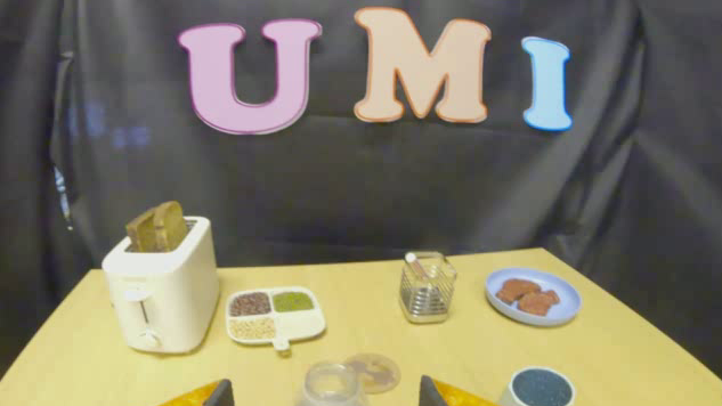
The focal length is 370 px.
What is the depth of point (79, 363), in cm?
42.4
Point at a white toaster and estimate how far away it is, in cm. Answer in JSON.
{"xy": [163, 285], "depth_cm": 42.0}
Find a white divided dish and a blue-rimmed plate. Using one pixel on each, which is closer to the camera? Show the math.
White divided dish: at (275, 327), depth ≈ 53.7 cm
Blue-rimmed plate: at (543, 279), depth ≈ 70.5 cm
Depths: 53.7 < 70.5
Closer: white divided dish
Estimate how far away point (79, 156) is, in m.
0.670
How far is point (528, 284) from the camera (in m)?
0.690
